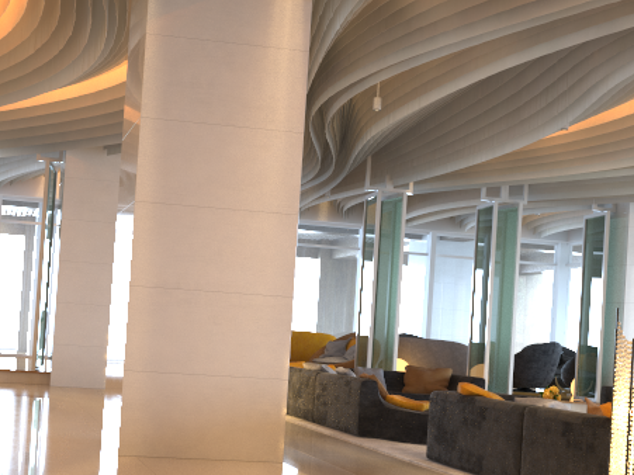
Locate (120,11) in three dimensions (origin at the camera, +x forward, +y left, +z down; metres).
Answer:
(12.26, 1.94, -2.21)

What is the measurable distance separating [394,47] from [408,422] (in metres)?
3.50

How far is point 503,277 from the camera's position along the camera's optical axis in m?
21.0

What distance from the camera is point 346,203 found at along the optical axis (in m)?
24.3

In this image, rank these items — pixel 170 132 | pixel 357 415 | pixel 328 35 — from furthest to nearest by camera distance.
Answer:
pixel 357 415 > pixel 328 35 > pixel 170 132

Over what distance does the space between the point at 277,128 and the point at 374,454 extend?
2.99 metres

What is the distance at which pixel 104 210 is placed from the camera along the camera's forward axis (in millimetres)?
18615

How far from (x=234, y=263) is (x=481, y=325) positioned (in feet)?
39.5

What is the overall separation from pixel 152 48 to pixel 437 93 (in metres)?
4.52

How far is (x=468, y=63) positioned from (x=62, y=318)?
8.61m

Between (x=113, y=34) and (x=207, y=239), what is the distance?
3.26m

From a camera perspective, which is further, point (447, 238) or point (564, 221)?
point (447, 238)

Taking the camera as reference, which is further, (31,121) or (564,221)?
(564,221)

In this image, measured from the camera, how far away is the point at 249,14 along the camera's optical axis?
9472 millimetres

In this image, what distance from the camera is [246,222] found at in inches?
369

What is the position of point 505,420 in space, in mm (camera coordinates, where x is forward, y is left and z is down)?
(8763, -1312, 1285)

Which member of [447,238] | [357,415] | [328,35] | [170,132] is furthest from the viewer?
[447,238]

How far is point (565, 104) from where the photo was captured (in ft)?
44.5

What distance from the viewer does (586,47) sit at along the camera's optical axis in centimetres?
1193

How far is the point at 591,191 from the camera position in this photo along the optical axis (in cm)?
2029

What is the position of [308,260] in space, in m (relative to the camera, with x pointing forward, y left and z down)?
(27.35, 0.19, 0.51)

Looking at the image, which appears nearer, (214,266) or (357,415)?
(214,266)

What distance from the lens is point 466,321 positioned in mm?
28210
